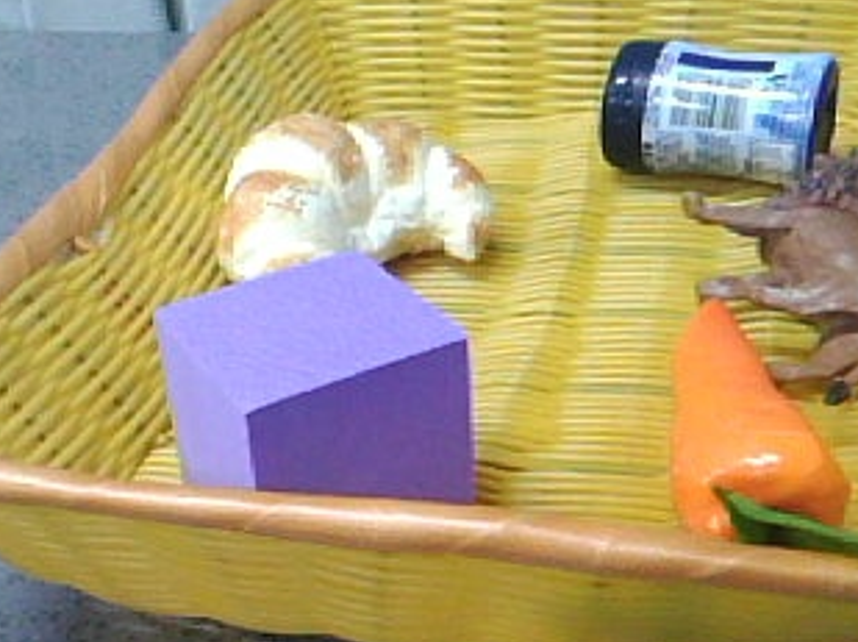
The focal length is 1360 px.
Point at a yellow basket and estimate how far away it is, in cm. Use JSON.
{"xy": [12, 418], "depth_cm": 36.8}
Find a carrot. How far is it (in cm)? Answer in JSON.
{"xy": [748, 440], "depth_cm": 32.2}
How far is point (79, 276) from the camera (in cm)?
41.6
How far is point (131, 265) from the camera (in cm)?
44.1
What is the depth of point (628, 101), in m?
0.507
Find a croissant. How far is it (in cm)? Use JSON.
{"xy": [320, 184], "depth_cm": 45.5}
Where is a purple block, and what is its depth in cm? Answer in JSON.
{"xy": [320, 379], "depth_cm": 31.4}
